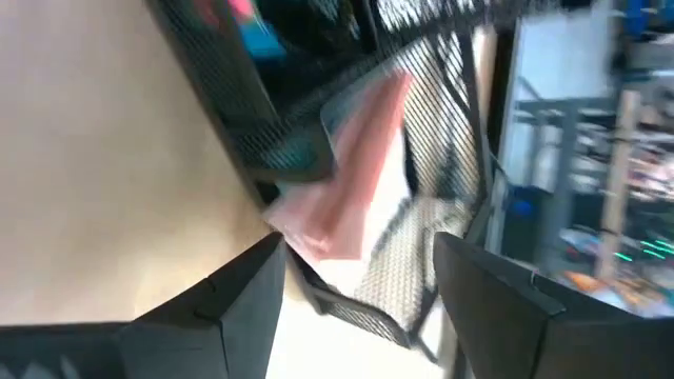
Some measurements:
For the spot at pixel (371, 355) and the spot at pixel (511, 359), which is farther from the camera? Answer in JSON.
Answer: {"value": "spot at pixel (371, 355)"}
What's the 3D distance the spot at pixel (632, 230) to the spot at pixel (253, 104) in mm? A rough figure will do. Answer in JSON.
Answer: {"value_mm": 2662}
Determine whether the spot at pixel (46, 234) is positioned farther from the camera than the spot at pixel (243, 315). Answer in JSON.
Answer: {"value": true}
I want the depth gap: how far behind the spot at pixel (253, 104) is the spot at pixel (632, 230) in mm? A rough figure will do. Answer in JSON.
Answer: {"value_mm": 1936}
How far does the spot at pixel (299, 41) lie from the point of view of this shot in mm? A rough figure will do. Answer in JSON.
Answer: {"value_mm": 121}
